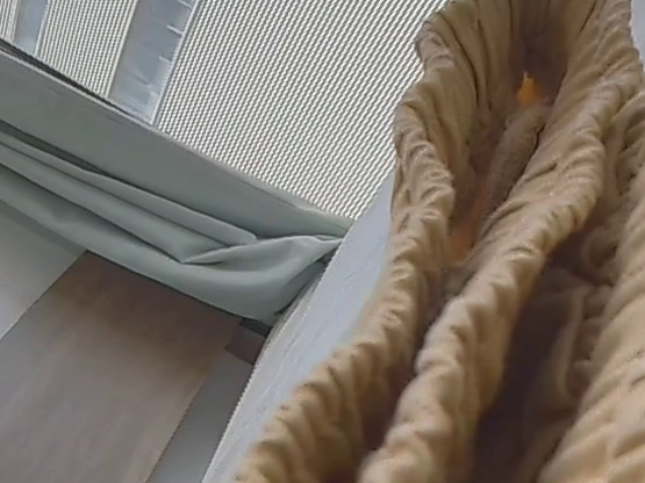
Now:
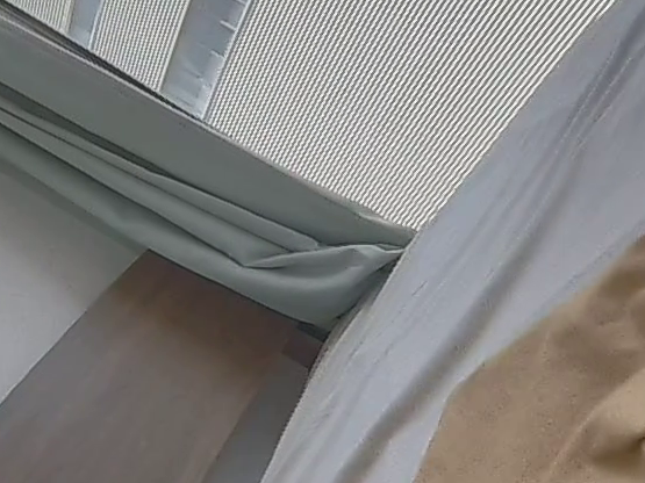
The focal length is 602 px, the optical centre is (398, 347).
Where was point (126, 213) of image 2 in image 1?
[62, 213]
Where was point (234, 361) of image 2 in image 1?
[175, 360]
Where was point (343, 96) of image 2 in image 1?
[276, 87]
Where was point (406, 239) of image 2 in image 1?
[343, 229]
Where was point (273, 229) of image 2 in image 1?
[210, 224]
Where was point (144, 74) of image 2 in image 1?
[90, 80]
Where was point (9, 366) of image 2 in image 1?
out of view
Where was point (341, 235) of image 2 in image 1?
[279, 227]
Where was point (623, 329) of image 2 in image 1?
moved
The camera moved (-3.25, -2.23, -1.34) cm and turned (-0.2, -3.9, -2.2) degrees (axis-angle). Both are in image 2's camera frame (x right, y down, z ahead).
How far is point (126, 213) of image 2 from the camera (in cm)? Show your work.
Same point in image 1: (62, 213)
Lens distortion: too large to triangulate
Depth ≈ 119.1 cm
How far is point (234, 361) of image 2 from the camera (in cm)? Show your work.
Same point in image 1: (175, 360)
Lens distortion: too large to triangulate
Depth ≈ 125.1 cm
